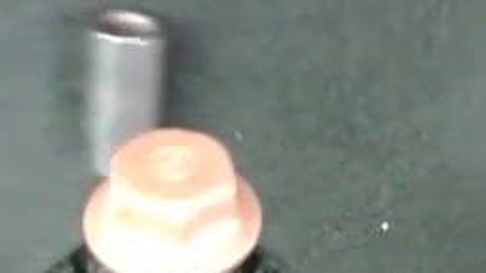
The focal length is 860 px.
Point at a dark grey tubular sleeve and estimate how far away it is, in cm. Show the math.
Location: (124, 76)
Endpoints: (84, 92), (164, 92)
Size in pixels = 164 - 84 = 80 px
Actual size: about 1.8 cm
Depth = focal length * actual size / size in pixels = 860 * 1.8 / 80 = 19.4 cm
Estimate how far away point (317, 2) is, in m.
0.19
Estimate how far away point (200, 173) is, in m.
0.11
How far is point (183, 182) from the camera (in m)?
0.11
